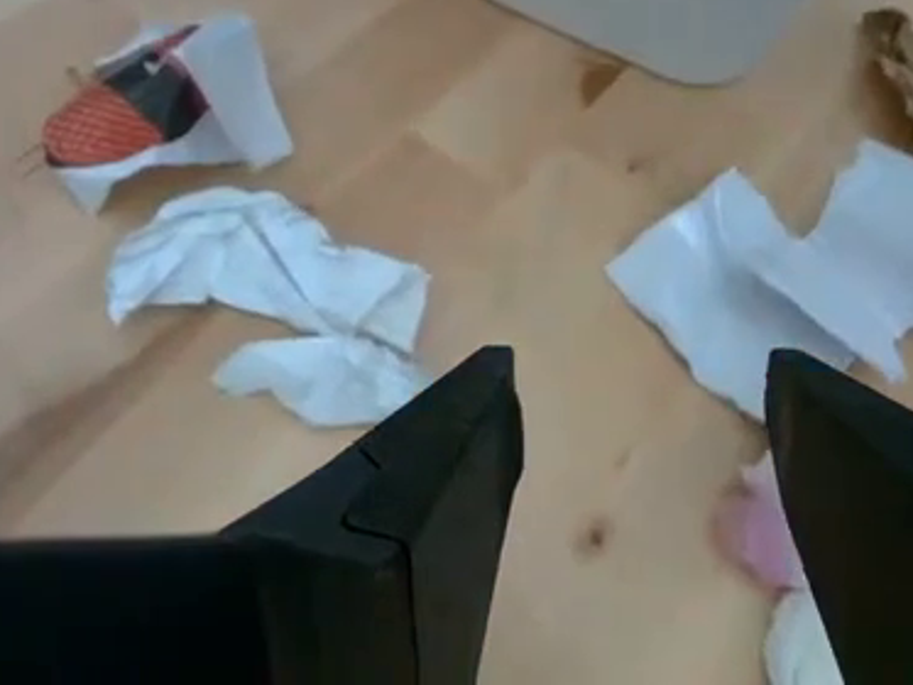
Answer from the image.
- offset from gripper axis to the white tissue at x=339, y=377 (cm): left: 7.9; down: 5.6
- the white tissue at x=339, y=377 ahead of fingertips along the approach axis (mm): 105
